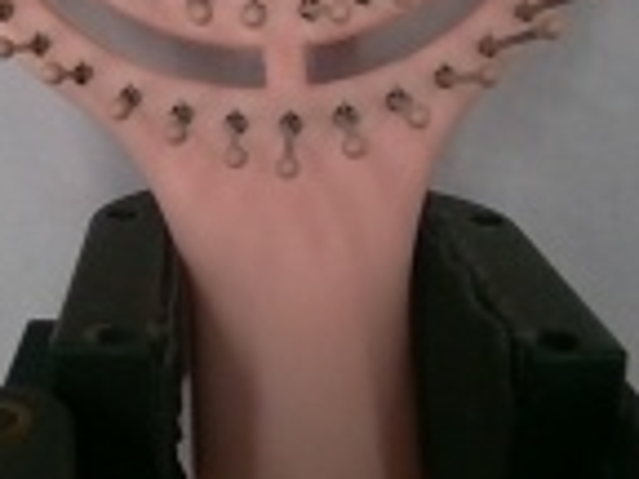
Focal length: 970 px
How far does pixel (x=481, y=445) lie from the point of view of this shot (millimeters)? 72 millimeters.
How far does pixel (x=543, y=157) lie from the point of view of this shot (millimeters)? 109 millimeters.
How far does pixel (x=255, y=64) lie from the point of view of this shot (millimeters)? 75 millimeters.
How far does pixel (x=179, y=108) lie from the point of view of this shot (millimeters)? 74 millimeters.
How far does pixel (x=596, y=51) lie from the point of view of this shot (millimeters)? 107 millimeters.
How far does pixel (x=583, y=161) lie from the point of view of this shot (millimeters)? 109 millimeters.
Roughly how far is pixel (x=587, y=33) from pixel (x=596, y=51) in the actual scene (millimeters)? 2 millimeters.
